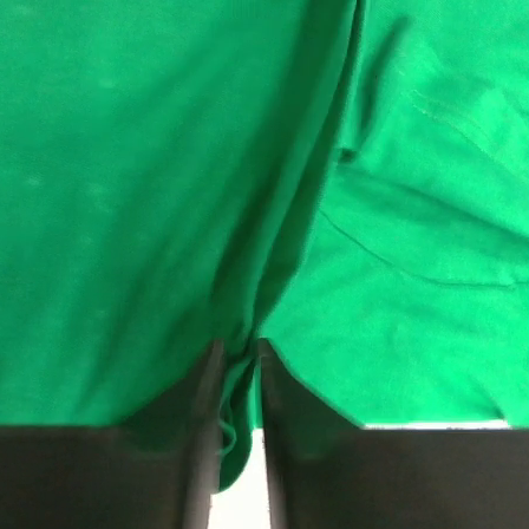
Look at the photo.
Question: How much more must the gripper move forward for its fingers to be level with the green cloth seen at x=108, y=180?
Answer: Estimated 46 millimeters.

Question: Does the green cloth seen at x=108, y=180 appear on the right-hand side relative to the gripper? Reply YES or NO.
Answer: NO.

